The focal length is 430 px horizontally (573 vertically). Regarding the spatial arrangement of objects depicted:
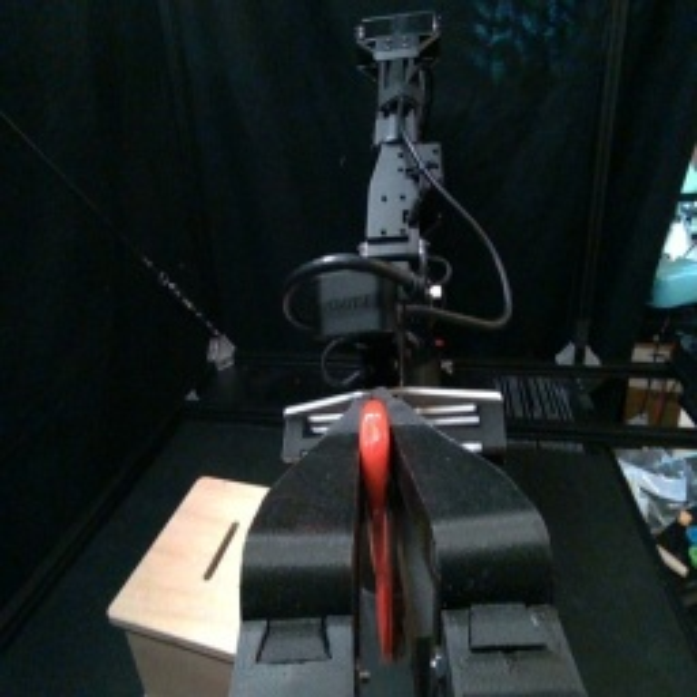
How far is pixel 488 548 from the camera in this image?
0.233 ft

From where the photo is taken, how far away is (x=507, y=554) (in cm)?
7.1

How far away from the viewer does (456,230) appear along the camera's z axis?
0.824 meters

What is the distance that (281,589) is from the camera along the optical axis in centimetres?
7.0

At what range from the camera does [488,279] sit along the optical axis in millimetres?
838
